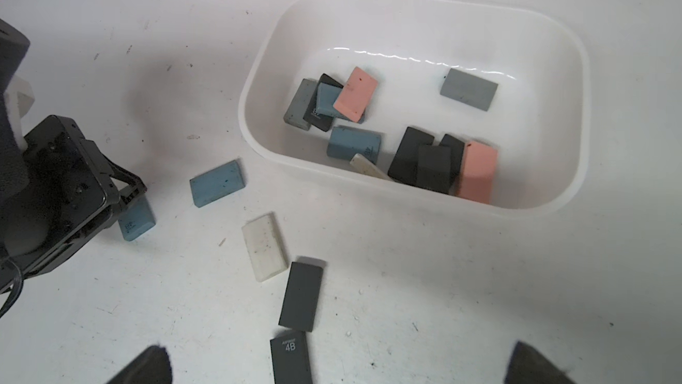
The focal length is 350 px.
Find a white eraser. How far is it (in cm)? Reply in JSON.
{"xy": [260, 234], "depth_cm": 28.6}
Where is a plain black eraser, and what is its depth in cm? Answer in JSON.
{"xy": [288, 348], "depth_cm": 25.0}
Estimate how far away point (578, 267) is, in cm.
25.6
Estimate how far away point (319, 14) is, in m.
0.324
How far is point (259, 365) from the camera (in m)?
0.258
